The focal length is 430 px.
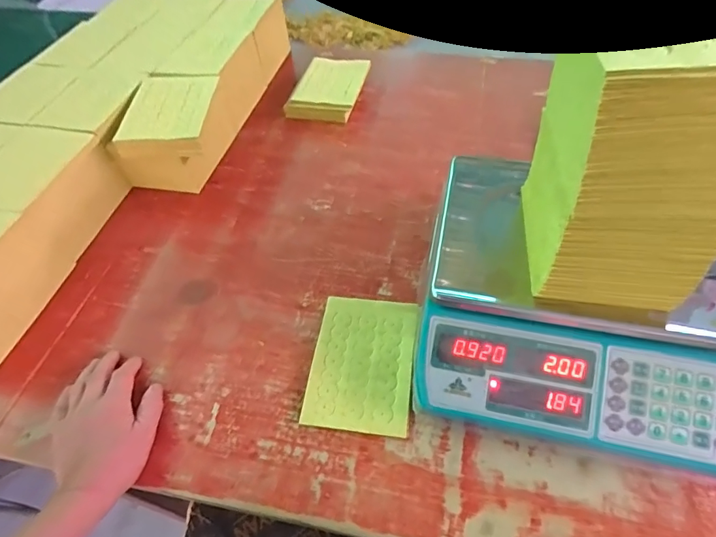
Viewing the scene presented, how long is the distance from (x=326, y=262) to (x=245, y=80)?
0.421 m

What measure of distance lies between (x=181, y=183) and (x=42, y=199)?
0.178 m

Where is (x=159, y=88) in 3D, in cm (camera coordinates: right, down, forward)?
(-31.0, -28.1, 67.8)

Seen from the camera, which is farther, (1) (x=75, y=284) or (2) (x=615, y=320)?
(1) (x=75, y=284)

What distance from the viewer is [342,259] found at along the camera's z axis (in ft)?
1.916

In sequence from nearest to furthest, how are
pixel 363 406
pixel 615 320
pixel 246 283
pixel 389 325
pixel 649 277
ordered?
pixel 649 277 < pixel 615 320 < pixel 363 406 < pixel 389 325 < pixel 246 283

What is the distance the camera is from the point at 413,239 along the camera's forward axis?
1.966 ft

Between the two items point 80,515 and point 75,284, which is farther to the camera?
point 75,284

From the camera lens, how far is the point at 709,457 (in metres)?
0.368

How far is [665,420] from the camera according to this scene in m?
0.381

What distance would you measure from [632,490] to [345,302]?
34.6 cm

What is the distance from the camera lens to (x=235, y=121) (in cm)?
77.0

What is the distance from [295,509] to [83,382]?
26.7cm

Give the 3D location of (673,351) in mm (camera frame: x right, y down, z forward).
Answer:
(291, 77, 390)

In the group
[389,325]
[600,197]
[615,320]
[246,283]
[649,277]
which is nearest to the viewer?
[600,197]

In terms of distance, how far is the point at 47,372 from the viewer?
0.512m

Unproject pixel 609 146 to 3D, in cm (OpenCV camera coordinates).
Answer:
(17.5, -8.5, 29.5)

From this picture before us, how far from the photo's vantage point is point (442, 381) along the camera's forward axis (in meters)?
0.420

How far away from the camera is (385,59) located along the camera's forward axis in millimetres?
921

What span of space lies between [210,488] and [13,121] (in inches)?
23.71

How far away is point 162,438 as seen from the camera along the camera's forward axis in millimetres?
452

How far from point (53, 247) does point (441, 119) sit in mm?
641

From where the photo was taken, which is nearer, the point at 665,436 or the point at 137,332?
the point at 665,436
